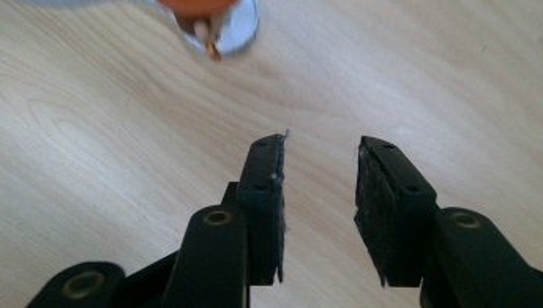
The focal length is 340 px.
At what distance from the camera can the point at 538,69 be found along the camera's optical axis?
0.885 feet

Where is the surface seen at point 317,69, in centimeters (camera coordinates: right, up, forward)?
(3.6, 6.4, 25.9)

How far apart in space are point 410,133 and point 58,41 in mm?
267

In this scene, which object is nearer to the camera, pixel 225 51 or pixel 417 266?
pixel 417 266

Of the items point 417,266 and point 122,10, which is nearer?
point 417,266

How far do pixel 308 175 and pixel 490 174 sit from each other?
0.499 ft

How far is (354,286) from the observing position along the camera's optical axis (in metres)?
0.26

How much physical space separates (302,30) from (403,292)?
22.1 centimetres

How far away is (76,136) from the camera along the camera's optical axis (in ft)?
0.82

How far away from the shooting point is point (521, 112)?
0.888 feet

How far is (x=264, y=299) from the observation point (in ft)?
0.85

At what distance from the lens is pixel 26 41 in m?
0.25

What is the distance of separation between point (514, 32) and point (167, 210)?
0.31m

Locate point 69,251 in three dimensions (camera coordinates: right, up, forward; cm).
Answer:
(-14.2, -6.9, 25.0)

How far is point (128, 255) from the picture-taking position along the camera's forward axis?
25.2cm

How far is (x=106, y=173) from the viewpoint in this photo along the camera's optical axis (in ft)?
0.82

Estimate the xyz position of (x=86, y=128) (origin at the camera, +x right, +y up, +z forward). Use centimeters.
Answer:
(-13.0, 1.8, 25.0)

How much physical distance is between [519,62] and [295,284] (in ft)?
0.84

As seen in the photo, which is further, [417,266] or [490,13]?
[490,13]

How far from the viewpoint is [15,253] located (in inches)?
9.77

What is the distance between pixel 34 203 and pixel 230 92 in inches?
6.20
